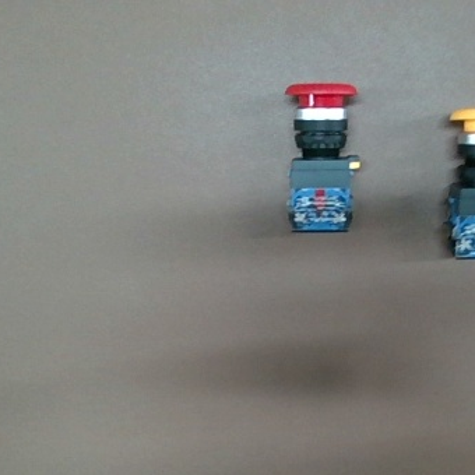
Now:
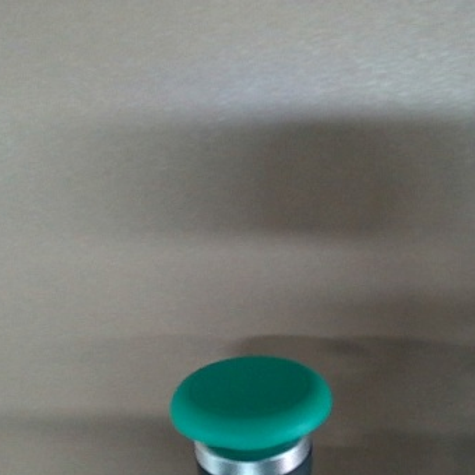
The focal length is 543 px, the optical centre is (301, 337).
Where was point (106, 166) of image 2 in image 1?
[38, 51]
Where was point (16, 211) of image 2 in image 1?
out of view
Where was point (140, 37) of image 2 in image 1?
out of view
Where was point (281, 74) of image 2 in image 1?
out of view
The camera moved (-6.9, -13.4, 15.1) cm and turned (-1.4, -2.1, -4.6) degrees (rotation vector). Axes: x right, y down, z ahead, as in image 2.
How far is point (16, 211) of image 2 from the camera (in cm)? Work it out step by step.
Match in image 1: out of view, so can't triangulate
Depth by eye ≈ 16.7 cm
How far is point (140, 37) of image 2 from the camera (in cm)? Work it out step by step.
Match in image 1: out of view, so can't triangulate
Depth by eye ≈ 14.5 cm
